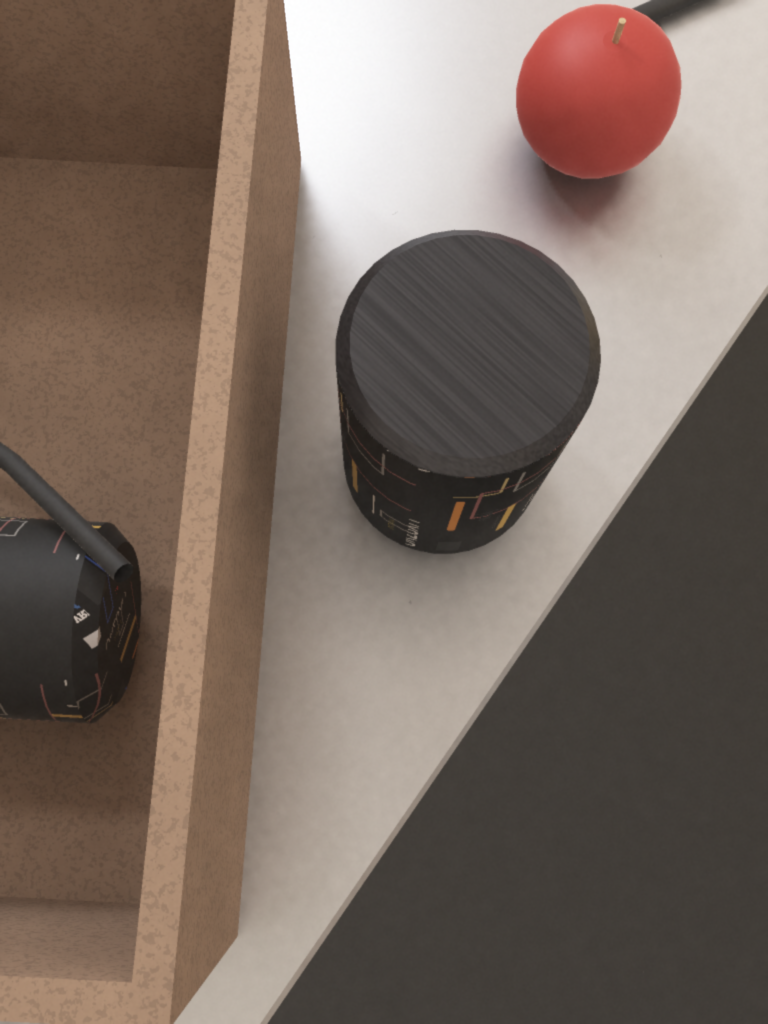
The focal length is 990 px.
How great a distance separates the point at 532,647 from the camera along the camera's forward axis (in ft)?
3.940

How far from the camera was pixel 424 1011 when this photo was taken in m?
1.099

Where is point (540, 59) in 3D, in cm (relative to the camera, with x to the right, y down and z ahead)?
(5.8, -16.8, 36.6)

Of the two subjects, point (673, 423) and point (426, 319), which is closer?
point (426, 319)

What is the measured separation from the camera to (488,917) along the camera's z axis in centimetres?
112.5

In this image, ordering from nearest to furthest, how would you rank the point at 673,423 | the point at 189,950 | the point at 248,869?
the point at 189,950
the point at 248,869
the point at 673,423

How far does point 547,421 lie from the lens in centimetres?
26.5

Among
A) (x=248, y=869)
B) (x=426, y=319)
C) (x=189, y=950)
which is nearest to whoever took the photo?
(x=189, y=950)

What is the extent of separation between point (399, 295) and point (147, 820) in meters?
0.199

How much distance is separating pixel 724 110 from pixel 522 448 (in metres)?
0.242

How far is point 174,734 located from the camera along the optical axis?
23.4 cm

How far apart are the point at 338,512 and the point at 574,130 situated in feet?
0.547

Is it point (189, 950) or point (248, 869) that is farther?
point (248, 869)

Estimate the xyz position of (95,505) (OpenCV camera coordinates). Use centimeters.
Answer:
(-10.7, -0.2, 36.7)

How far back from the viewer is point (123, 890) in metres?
0.335

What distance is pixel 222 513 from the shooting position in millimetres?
254

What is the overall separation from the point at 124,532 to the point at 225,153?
0.151 m

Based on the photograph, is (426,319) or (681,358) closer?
(426,319)

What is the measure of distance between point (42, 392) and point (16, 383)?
0.036 ft

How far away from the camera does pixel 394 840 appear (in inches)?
45.02

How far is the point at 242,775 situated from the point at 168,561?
0.279 feet

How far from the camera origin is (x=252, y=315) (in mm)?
289

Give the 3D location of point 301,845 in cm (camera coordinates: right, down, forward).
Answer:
(-2.9, 11.6, 34.2)
